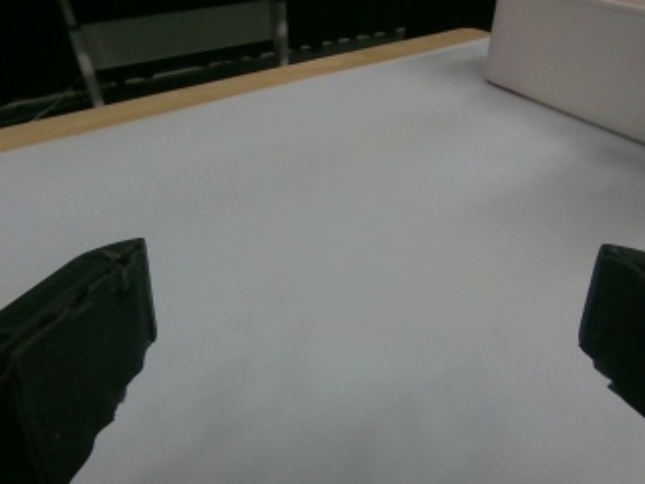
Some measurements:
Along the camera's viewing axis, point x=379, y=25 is two hundred fifty-nine centimetres out.
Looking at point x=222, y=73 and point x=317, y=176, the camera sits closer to point x=317, y=176.
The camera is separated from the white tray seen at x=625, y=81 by thirty-four centimetres.
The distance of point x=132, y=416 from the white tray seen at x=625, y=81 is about forty-one centimetres.
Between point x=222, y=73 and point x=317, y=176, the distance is one hundred ninety-three centimetres.
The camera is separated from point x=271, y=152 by thirty-four centimetres.
